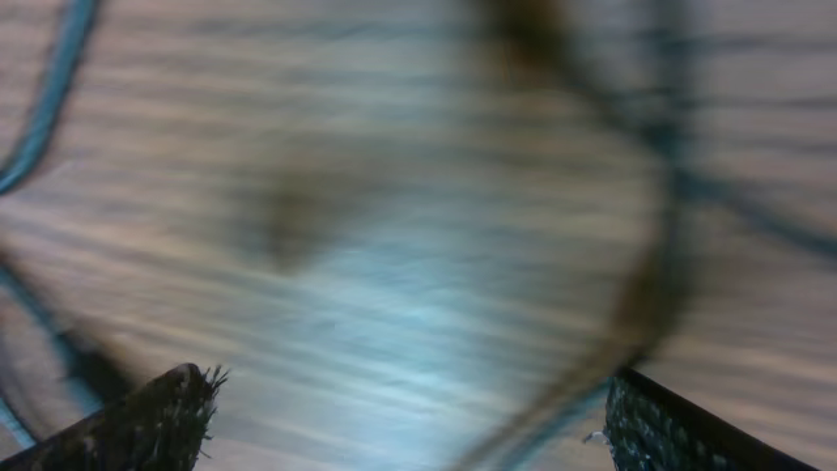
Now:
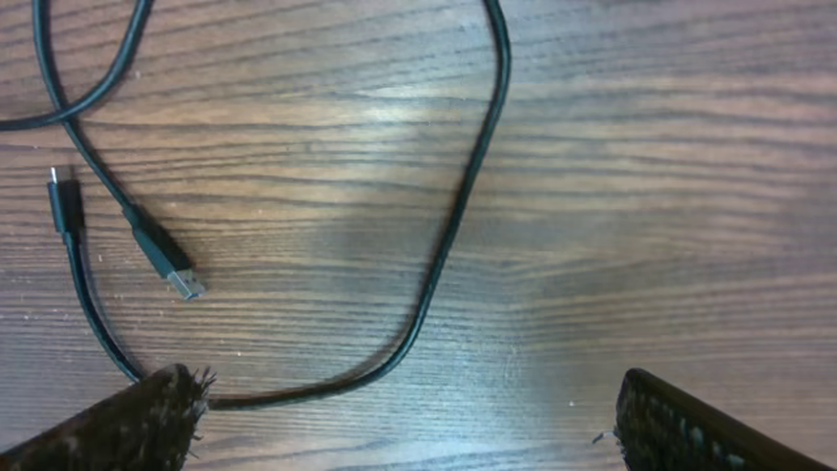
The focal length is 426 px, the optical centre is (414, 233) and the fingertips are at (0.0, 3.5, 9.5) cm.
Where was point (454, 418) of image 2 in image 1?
out of view
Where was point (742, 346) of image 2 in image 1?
out of view
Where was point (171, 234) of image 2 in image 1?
[116, 366]
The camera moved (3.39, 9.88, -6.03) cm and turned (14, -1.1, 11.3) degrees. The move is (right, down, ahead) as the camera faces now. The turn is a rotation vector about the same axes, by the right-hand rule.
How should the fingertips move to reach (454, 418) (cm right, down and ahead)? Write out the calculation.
Same point in image 1: out of view, so can't triangulate
Depth by eye ≈ 20.1 cm
Right of the camera = (x - centre x) * depth / focal length = (454 - 414) * 20.1 / 426 = 1.9 cm
Down from the camera = (y - centre y) * depth / focal length = (418 - 233) * 20.1 / 426 = 8.7 cm
Offset = (right, down, depth) - fingertips = (1.9, 8.7, 20.1) - (0.0, 3.5, 9.5) = (1.9, 5.2, 10.6) cm
Between the fingers? no
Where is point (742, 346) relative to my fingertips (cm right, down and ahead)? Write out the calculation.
Same point in image 1: out of view, so can't triangulate
Depth by eye ≈ 18.1 cm
Right of the camera ≈ 14.1 cm
Down from the camera ≈ 4.8 cm
Offset = (right, down, depth) - fingertips = (14.1, 4.8, 18.1) - (0.0, 3.5, 9.5) = (14.1, 1.3, 8.6) cm
Between the fingers? no
